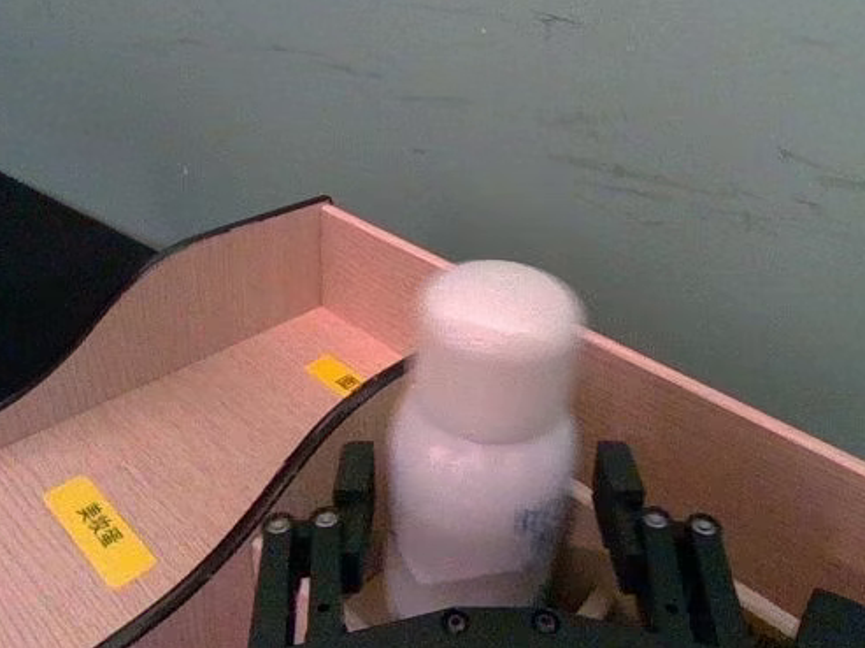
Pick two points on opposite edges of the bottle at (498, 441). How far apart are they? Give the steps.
Physical size ≈ 4.6 cm
Edge pixels: (387, 436), (577, 445)
Apparent size = sqrt((577 - 387)^2 + (445 - 436)^2) = 190 px
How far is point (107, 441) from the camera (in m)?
0.248
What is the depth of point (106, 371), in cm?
26.2
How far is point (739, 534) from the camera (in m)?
0.217
